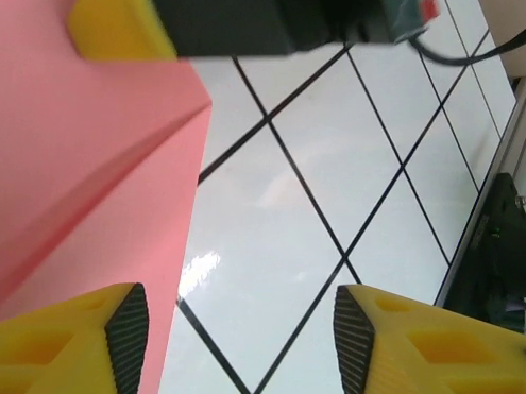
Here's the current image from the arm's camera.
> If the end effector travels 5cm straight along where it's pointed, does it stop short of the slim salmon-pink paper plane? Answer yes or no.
Yes
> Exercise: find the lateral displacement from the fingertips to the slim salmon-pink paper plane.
Close to 7.1cm left.
